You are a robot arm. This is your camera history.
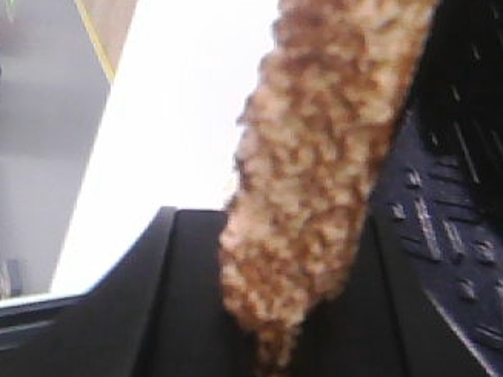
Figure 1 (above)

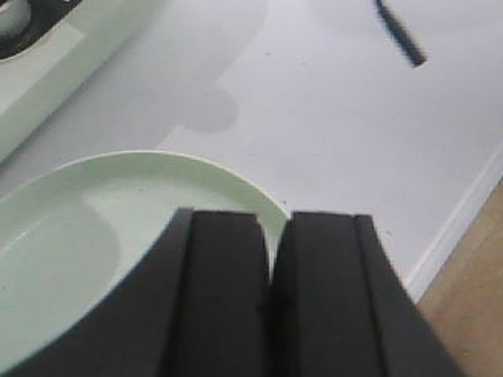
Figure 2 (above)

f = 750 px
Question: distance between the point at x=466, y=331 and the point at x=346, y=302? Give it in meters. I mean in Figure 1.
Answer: The point at x=466, y=331 and the point at x=346, y=302 are 0.111 metres apart.

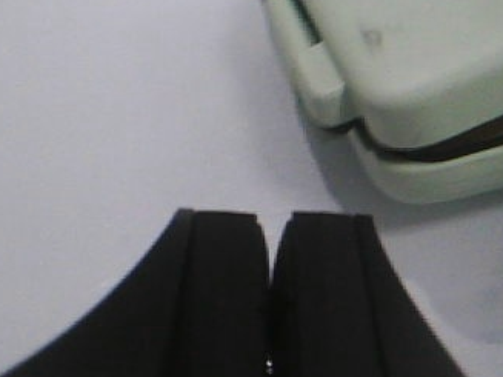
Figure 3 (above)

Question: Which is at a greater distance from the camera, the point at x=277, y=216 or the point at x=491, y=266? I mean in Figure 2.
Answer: As for the point at x=277, y=216 and the point at x=491, y=266, the farther away is the point at x=491, y=266.

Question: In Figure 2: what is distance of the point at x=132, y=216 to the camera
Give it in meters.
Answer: The distance between the lens and the point at x=132, y=216 is 0.384 metres.

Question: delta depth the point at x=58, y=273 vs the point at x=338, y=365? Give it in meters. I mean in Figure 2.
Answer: The difference in camera distance, the point at x=58, y=273 minus the point at x=338, y=365, is 0.291 metres.

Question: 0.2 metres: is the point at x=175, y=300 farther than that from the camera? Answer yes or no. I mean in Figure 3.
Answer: no

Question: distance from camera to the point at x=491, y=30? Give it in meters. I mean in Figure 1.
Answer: Relative to the camera, the point at x=491, y=30 sits at a depth of 0.190 metres.

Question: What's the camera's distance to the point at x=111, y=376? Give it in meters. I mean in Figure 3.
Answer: The camera is separated from the point at x=111, y=376 by 0.076 metres.

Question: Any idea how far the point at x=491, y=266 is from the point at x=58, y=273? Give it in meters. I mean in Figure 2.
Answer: Measured in 3D, the distance from the point at x=491, y=266 to the point at x=58, y=273 is 0.991 metres.

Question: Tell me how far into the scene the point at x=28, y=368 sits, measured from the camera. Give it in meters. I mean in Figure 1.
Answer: Seen from the camera, the point at x=28, y=368 lies at a depth of 0.077 metres.

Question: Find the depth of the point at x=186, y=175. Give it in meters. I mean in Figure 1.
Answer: The distance from the camera to the point at x=186, y=175 is 0.475 metres.

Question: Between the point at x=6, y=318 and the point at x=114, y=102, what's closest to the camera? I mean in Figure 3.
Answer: Looking at the point at x=6, y=318 and the point at x=114, y=102, the camera sits closer to the point at x=6, y=318.

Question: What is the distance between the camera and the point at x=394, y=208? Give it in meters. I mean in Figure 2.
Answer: From the lens, the point at x=394, y=208 is about 0.390 metres away.

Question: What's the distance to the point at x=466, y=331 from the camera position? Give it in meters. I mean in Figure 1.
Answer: The picture puts the point at x=466, y=331 at a depth of 0.192 metres.

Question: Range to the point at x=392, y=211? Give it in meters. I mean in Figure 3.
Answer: The point at x=392, y=211 lies at roughly 0.435 metres from the camera.

